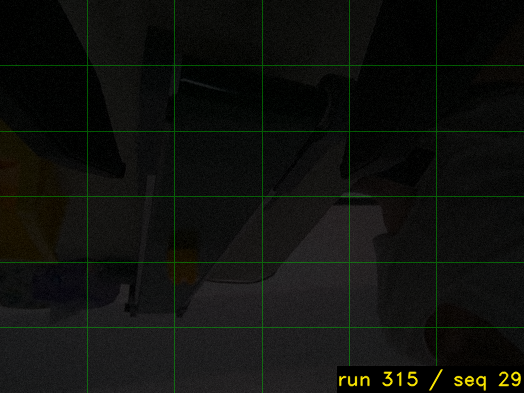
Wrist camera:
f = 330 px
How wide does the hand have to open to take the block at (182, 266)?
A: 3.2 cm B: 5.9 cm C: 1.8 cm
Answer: A
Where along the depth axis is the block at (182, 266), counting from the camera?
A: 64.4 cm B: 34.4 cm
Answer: B
